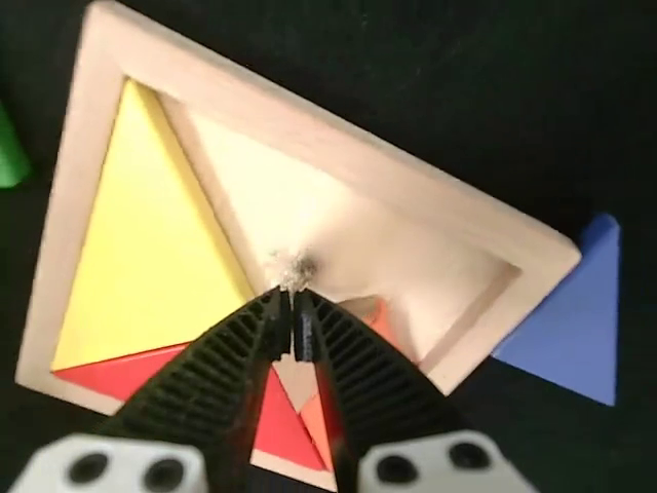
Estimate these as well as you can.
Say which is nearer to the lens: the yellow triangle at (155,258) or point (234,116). point (234,116)
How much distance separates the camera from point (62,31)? 9.9 centimetres
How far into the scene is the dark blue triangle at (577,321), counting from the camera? 12.7 centimetres
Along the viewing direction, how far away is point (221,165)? 11.4 centimetres
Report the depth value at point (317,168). 11.2 centimetres
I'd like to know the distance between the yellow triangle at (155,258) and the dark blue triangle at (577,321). 11.5 centimetres
